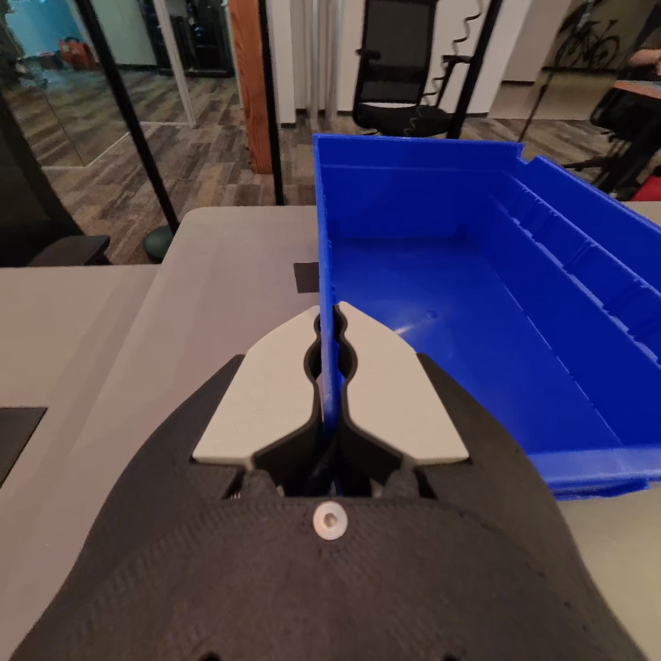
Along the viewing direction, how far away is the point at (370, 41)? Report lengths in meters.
1.61 meters

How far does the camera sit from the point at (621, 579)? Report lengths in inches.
6 inches

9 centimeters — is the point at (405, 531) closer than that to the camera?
yes

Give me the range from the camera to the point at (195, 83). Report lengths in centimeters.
455 centimeters

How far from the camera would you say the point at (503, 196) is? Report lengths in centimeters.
29 centimeters

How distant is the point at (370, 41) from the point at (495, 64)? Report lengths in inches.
119 inches

